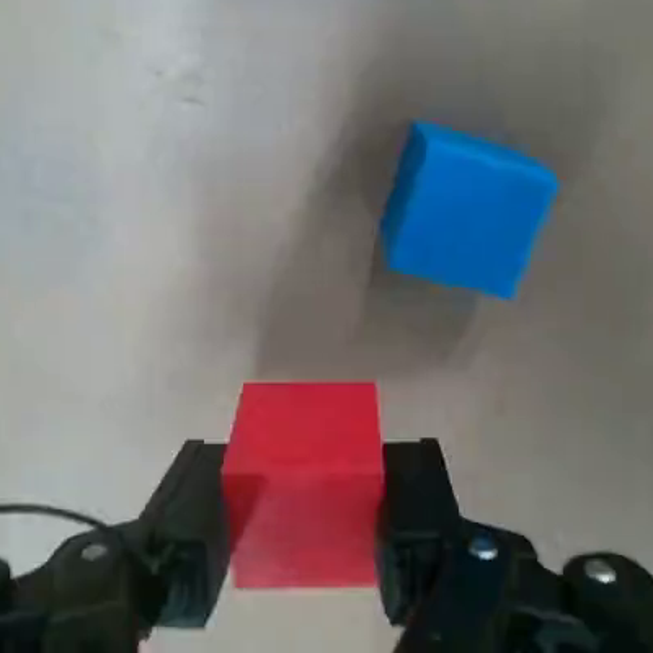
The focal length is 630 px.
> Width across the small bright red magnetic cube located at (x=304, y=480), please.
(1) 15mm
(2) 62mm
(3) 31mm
3
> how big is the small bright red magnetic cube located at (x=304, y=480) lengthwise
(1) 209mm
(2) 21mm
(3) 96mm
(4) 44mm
4
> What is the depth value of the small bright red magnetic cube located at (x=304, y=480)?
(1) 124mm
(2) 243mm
1
